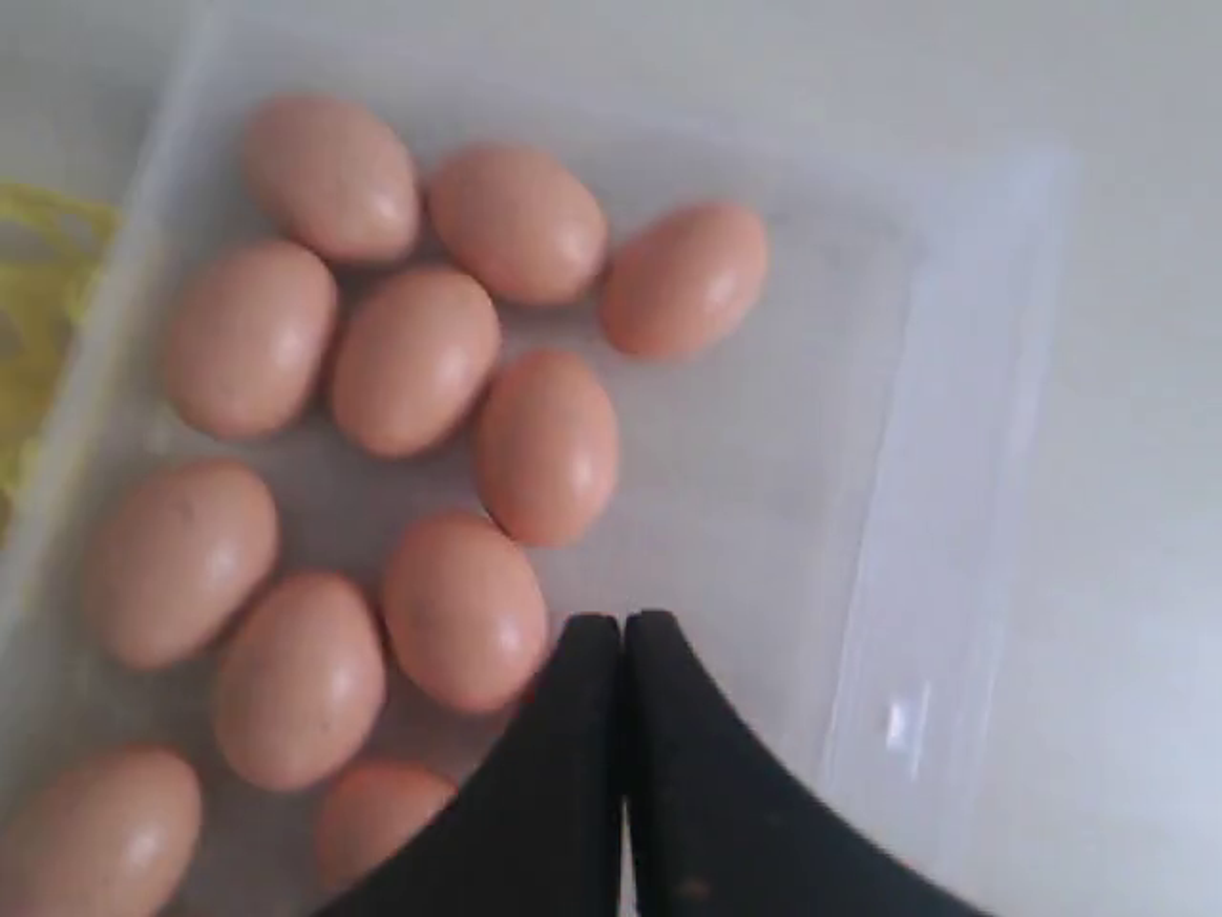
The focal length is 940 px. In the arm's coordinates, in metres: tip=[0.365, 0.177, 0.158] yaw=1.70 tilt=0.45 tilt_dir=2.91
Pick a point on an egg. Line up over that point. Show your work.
Egg: at (463, 612)
Going straight down, the gripper lands at: (521, 578)
Offset right in the picture: about -0.015 m
Offset up in the picture: about -0.008 m
Picture right, in the arm's axes = (cos(yaw), sin(yaw)) = (cos(1.70), sin(1.70)) = (-0.129, 0.992)
Picture up, in the arm's axes = (-sin(yaw), cos(yaw)) = (-0.992, -0.129)
Move = offset right * picture right + offset up * picture up = -0.015 * (-0.129, 0.992) + (-0.008) * (-0.992, -0.129) = (0.010, -0.014) m
New position = tip + move = (0.365, 0.177) + (0.010, -0.014) = (0.375, 0.163) m
Length of the move = sqrt(0.010^2 + (-0.014)^2) = 0.017 m
Lined up already (within 0.02 m)? 0.017 < 0.02, so yes
